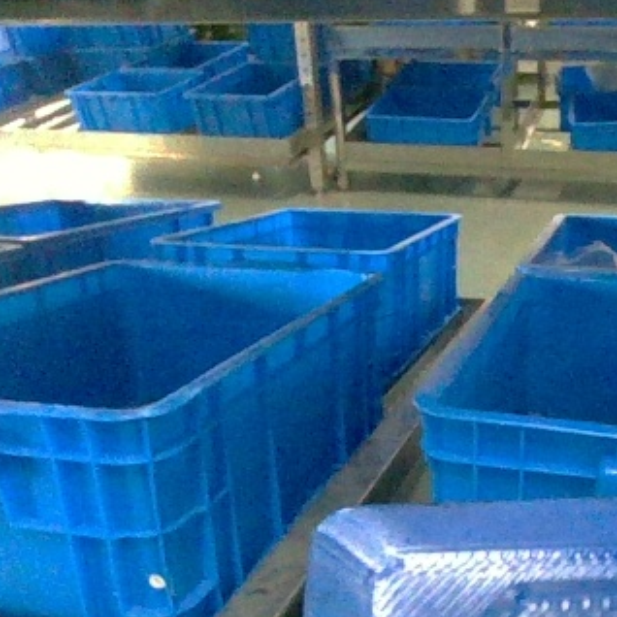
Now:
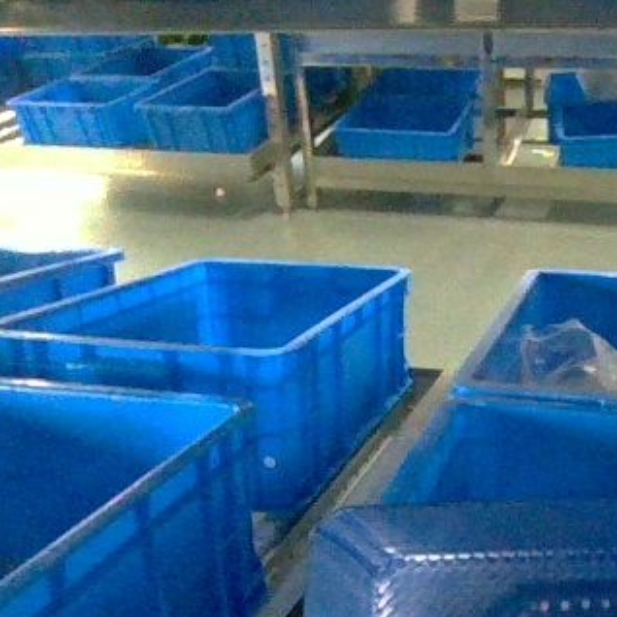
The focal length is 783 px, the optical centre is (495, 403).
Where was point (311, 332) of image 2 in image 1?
[402, 244]
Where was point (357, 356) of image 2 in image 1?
[427, 274]
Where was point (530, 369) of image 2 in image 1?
hidden
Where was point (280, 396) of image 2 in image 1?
[382, 287]
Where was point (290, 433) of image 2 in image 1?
[387, 319]
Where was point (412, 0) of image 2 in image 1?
out of view
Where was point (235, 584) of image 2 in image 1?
[368, 399]
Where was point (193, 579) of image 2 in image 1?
[349, 381]
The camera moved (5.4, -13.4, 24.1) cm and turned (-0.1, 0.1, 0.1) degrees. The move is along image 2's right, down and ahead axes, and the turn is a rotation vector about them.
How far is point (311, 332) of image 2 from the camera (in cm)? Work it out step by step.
Match in image 1: (402, 244)
Lens distortion: small
Corrected for the turn = (402, 244) rotated by (0.1, -0.1, -0.1) degrees = (400, 243)
Shift in x = 400 - 311 = 89 px
Pixels from centre = 400 - 495 = -95 px
Depth = (focal length * move right - pixels from centre * move ahead) / shift = (783 * 5.4 - (-95) * 24.1) / 89 = (4228.2 - (-2289.5)) / 89 = 6517.7 / 89 = 73.2 cm
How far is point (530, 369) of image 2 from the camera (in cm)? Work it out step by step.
Match in image 1: hidden, so can't triangulate
Depth ~ 79.3 cm
